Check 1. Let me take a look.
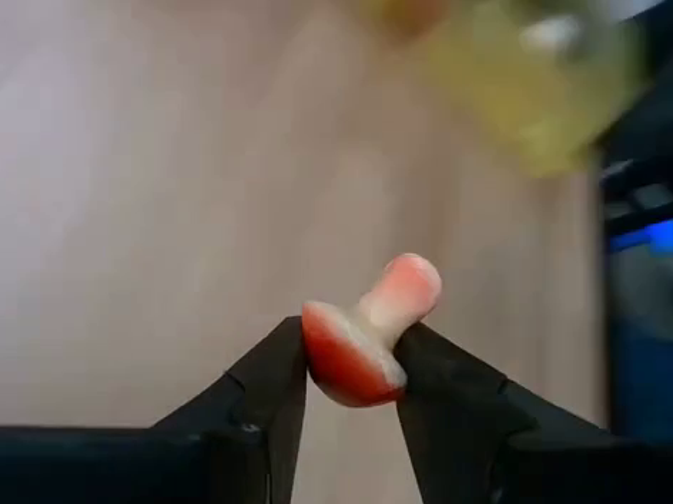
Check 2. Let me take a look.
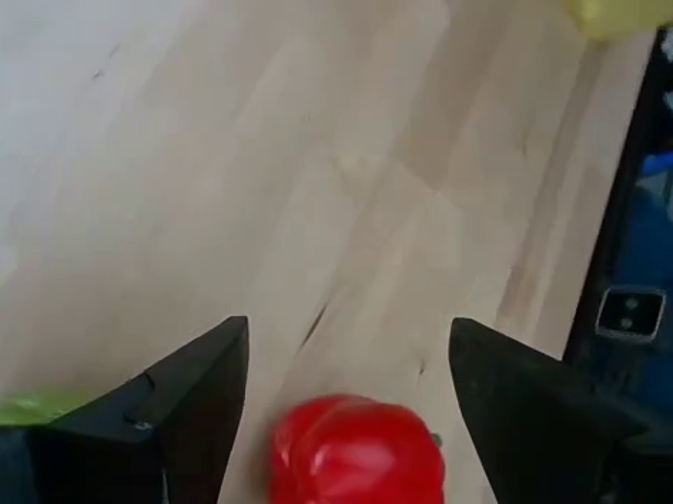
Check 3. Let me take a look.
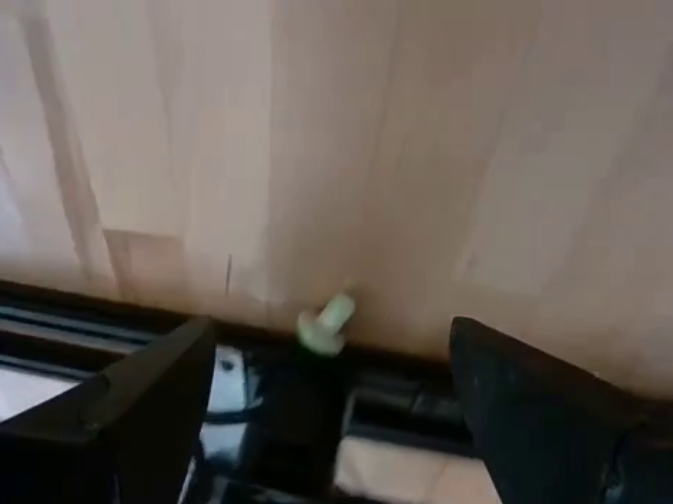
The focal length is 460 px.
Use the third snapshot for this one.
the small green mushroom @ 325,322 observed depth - 10.1 inches
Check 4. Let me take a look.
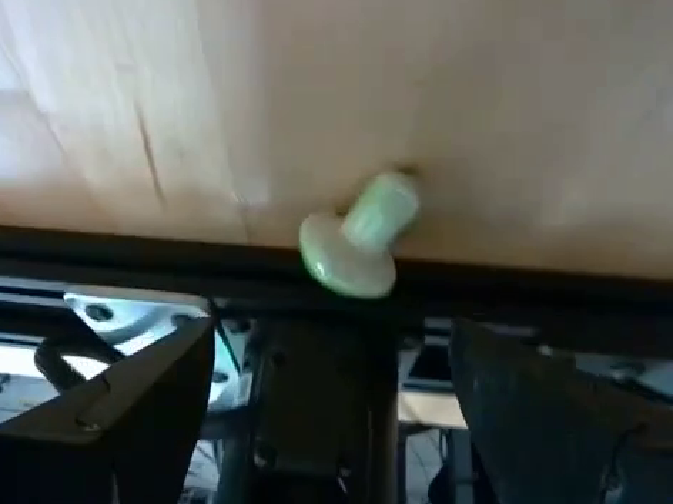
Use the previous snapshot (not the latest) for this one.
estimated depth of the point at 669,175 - 7.9 inches
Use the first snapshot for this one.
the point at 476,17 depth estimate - 12.4 inches
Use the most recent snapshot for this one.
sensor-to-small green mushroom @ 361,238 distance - 5.0 inches
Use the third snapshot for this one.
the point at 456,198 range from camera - 8.5 inches
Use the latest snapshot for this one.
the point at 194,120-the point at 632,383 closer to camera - the point at 194,120
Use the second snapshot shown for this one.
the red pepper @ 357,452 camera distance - 7.9 inches
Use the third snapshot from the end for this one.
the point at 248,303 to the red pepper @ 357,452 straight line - 3.6 inches
